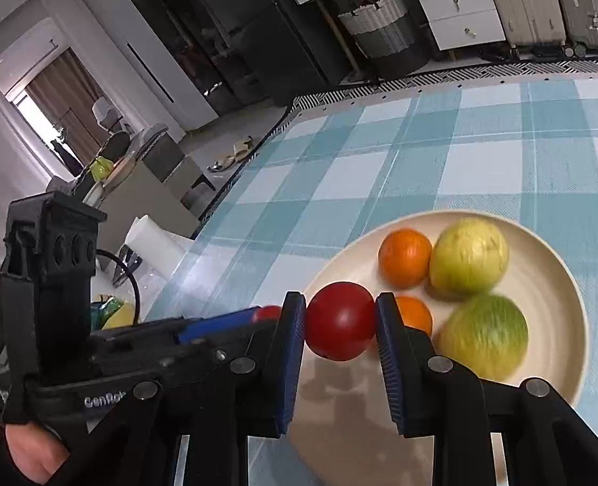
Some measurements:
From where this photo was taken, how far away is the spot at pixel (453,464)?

That's 4.5 centimeters.

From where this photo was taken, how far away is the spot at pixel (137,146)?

That's 152.3 centimeters.

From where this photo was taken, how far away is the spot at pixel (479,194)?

That's 25.2 centimeters.

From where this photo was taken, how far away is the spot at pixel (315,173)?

That's 42.9 centimeters.

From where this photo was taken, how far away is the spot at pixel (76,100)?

That's 331.9 centimeters.

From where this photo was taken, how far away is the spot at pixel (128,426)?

That's 5.8 centimeters.

